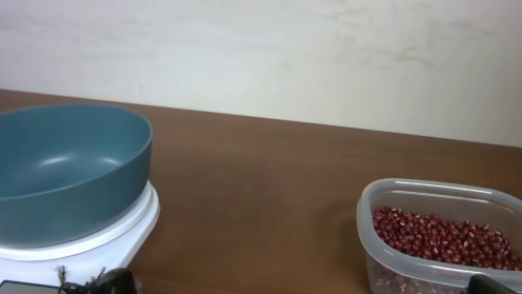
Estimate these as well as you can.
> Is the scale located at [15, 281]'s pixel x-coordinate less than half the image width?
Yes
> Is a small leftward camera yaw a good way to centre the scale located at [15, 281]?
Yes
